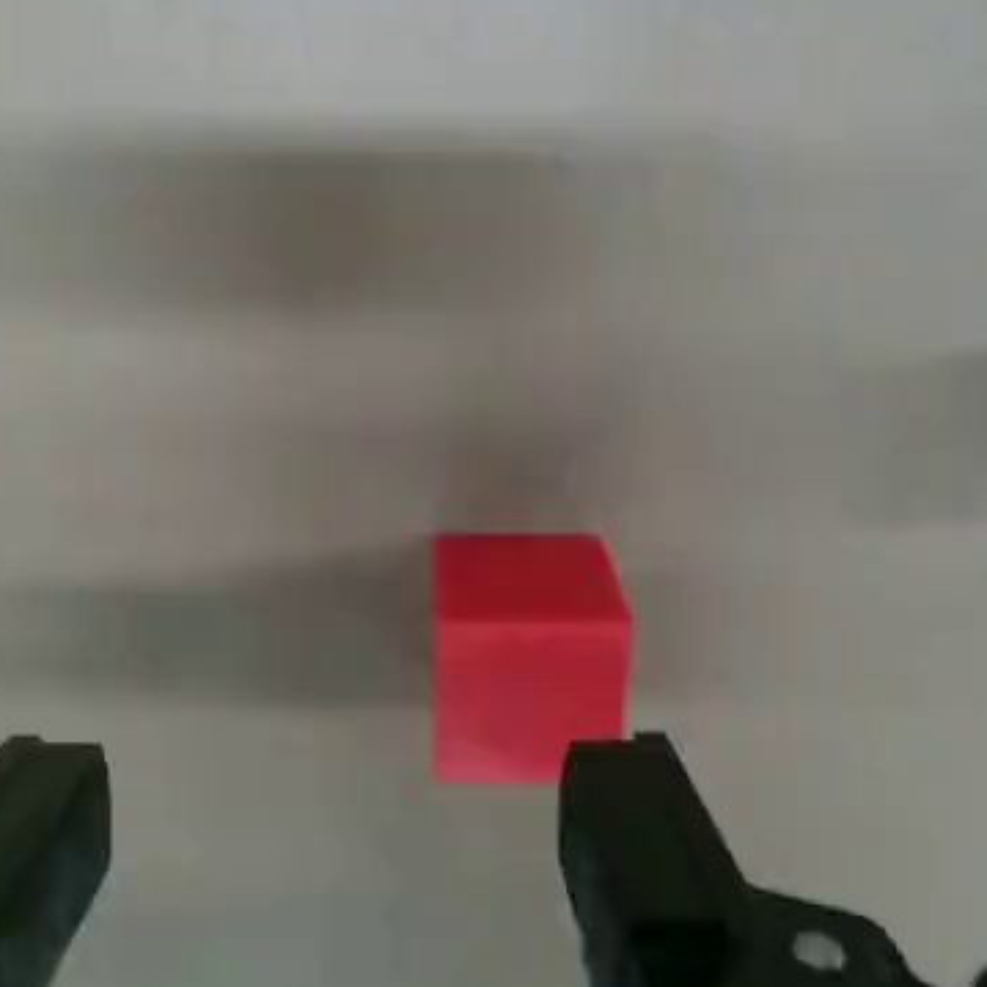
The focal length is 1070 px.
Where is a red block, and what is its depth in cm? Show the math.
Location: (531, 669)
Edge pixels: (533, 534), (533, 779)
Span in pixels = 779 - 534 = 245 px
Actual span: about 4.7 cm
Depth = focal length * actual span / span in pixels = 1070 * 4.7 / 245 = 20.5 cm
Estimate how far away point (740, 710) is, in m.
0.233
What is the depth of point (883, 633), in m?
0.228
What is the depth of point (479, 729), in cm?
19.1
